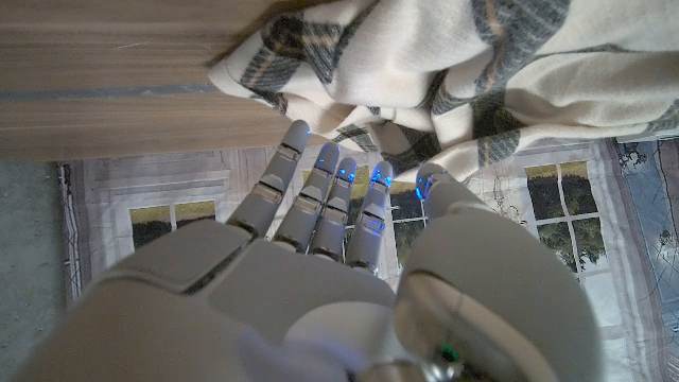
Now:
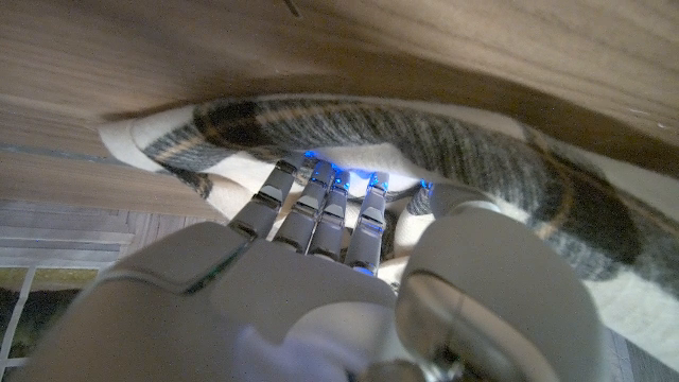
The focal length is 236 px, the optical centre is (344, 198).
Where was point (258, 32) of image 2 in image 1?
out of view
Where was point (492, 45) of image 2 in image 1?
out of view
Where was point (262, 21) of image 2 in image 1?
out of view
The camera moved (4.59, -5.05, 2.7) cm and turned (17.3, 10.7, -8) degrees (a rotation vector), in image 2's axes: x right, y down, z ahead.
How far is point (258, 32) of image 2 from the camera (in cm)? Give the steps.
In image 1: out of view, so can't triangulate
Depth ≈ 7.4 cm
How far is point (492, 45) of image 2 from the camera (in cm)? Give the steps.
In image 1: out of view, so can't triangulate
Depth ≈ 7.4 cm
